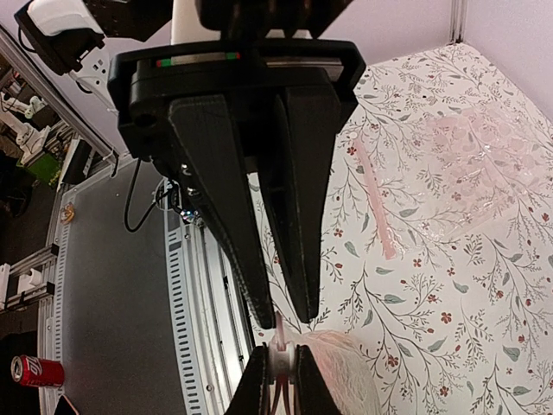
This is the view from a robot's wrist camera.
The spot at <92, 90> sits 35.0 cm from the camera.
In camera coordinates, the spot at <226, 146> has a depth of 8.8 cm.
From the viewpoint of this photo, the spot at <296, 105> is 9.3 cm away.
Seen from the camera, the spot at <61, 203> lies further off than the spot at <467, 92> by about 21.3 cm.
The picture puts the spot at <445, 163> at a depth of 46.0 cm.
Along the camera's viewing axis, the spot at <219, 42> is 9.4 cm out.
